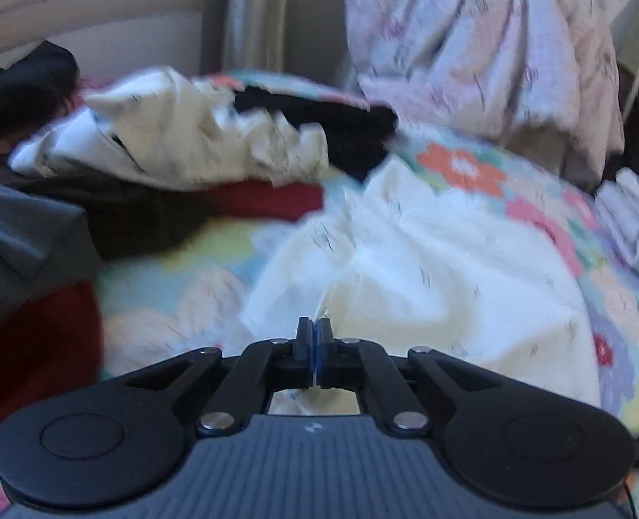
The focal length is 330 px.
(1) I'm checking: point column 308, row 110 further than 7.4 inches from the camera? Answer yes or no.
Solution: Yes.
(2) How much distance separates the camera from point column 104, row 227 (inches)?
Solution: 9.1
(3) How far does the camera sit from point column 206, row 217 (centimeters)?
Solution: 29.5
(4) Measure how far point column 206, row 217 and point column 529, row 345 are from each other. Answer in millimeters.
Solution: 299
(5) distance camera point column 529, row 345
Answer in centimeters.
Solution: 20.7
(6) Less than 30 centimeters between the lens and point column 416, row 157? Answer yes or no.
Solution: No.
